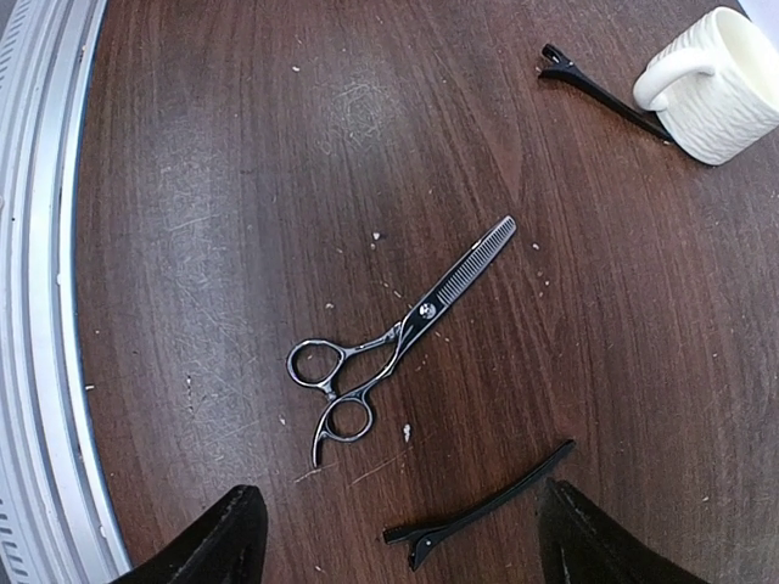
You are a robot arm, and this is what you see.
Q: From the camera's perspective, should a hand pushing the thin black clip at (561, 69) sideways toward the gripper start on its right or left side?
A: right
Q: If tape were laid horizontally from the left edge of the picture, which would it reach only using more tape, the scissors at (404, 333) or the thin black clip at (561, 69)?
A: the thin black clip
